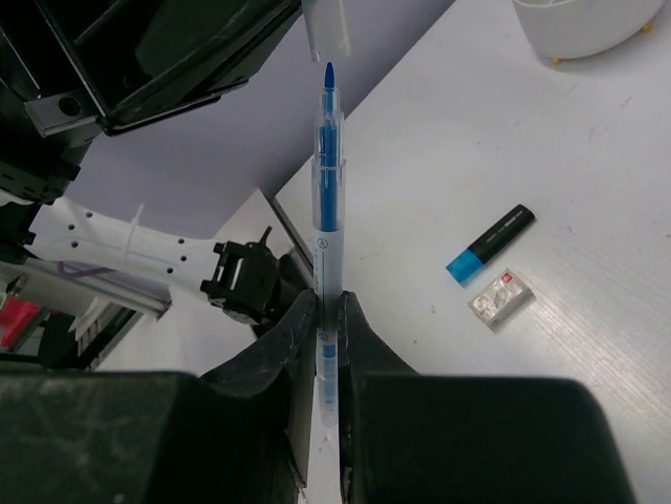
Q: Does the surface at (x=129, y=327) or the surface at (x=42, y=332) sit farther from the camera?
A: The surface at (x=42, y=332).
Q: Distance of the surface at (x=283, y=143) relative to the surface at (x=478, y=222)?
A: 0.412 meters.
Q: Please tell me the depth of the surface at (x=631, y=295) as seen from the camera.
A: 0.347 meters.
